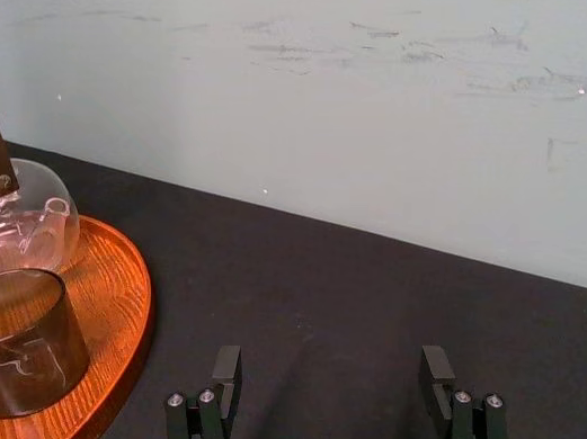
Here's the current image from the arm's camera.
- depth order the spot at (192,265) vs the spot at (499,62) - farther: spot at (192,265)
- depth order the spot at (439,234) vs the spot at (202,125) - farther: spot at (202,125)
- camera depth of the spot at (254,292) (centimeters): 35.6
